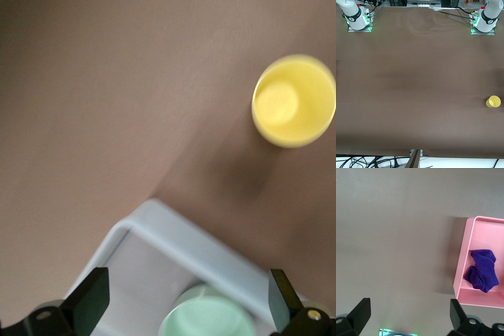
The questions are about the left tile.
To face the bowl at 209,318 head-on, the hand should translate 1 cm to the right and 18 cm down.
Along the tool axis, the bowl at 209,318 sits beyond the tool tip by 22 cm.
